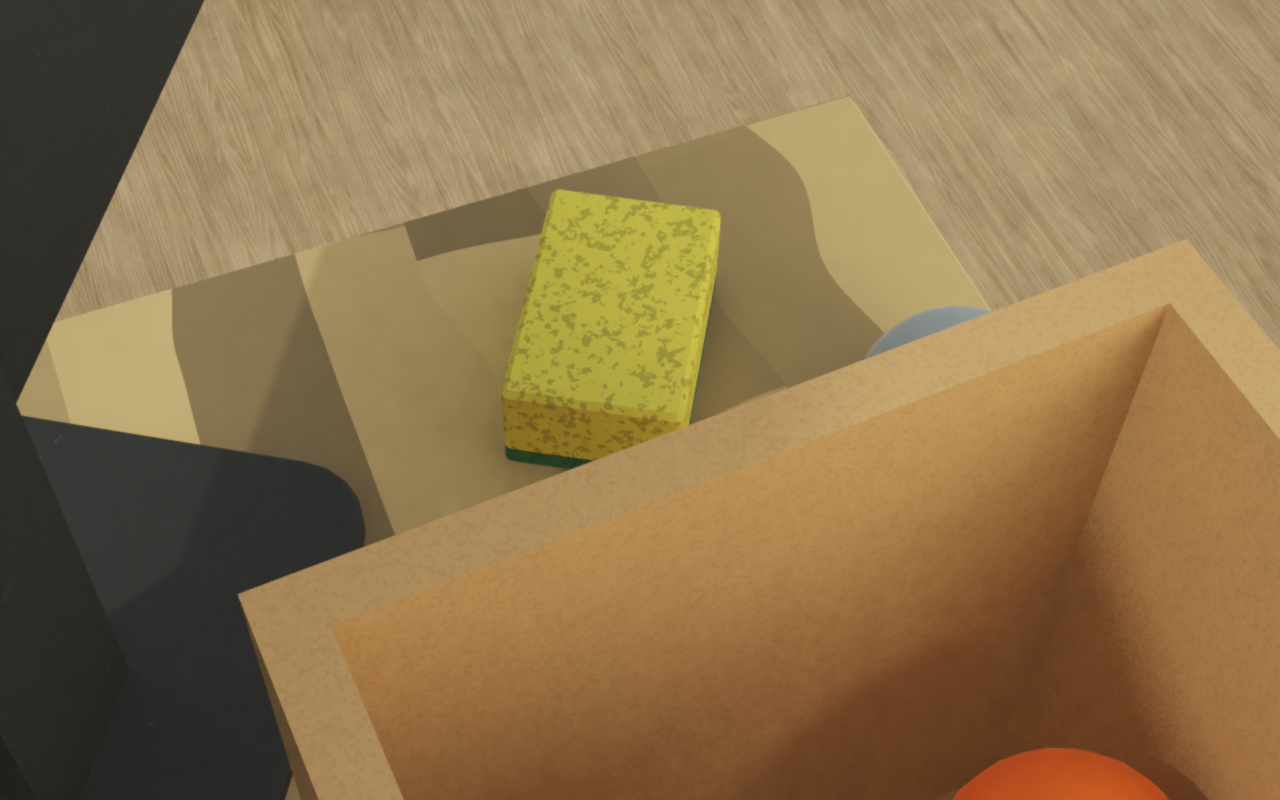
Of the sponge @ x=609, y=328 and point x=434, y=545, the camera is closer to point x=434, y=545.
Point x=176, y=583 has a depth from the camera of 57.5 cm.
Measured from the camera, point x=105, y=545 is 58.2 cm away.
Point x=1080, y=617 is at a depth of 45.9 cm.
